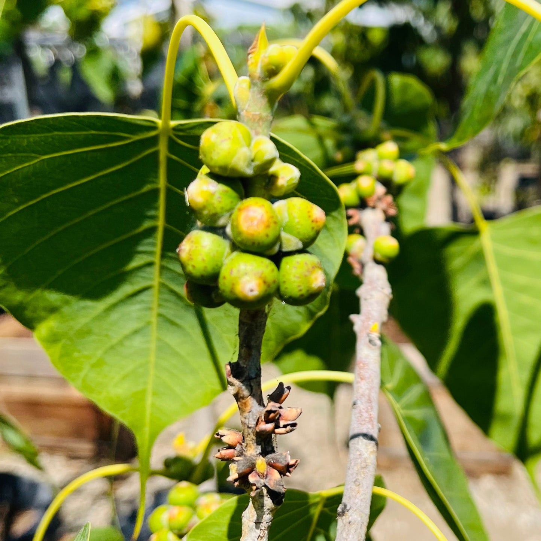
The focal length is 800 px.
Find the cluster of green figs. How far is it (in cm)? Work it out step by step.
Location: (249, 225)
Endpoints: (229, 121), (263, 304)
Span in the image = sqrt((263 - 229)**2 + (304 - 121)**2) = 186 px
Actual span ~ 4.2 cm
Depth = focal length * actual span / span in the image = 800 * 4.2 / 186 = 18.1 cm
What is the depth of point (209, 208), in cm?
17.9
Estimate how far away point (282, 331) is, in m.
0.244
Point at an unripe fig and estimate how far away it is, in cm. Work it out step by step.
Location: (248, 280)
Endpoints: (219, 276), (277, 285)
Span in the image = sqrt((277 - 219)**2 + (285 - 276)**2) = 59 px
Actual span ~ 1.3 cm
Depth = focal length * actual span / span in the image = 800 * 1.3 / 59 = 17.6 cm
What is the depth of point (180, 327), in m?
0.248
